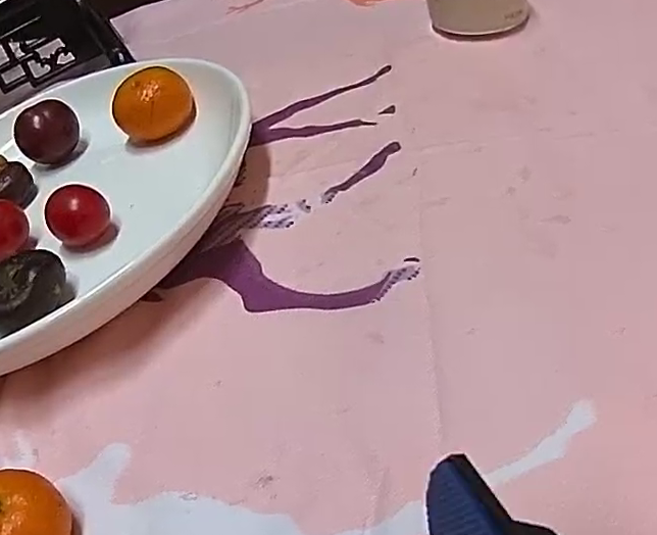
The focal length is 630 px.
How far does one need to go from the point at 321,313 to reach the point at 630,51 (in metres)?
0.24

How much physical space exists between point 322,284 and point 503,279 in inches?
2.66

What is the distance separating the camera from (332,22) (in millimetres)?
423

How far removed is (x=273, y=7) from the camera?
477 mm

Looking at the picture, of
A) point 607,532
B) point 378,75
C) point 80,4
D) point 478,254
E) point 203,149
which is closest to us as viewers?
point 607,532

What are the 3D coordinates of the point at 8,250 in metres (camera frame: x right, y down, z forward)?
(-0.155, -0.009, 0.279)

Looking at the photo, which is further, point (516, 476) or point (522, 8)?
point (522, 8)

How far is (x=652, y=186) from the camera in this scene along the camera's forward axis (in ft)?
0.76

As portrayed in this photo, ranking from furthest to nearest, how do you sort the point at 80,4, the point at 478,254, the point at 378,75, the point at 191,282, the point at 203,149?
the point at 80,4 > the point at 378,75 > the point at 203,149 > the point at 191,282 > the point at 478,254

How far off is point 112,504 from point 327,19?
1.190ft

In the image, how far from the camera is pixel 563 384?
0.594ft

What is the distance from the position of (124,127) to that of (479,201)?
0.20 metres

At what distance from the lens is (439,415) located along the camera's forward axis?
18.5cm

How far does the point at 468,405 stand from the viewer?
0.606 ft

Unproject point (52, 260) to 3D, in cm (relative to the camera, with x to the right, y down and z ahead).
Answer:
(-11.3, -0.3, 24.2)

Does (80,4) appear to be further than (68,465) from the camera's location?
Yes

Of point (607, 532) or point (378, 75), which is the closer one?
point (607, 532)

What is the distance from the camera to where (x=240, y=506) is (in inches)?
6.98

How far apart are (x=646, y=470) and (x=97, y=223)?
0.24m

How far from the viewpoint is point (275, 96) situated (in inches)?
14.03

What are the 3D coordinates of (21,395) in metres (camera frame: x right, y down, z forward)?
(-0.121, 0.051, 0.225)

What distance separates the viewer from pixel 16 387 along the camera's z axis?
0.23m

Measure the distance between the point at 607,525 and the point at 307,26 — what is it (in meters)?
0.38
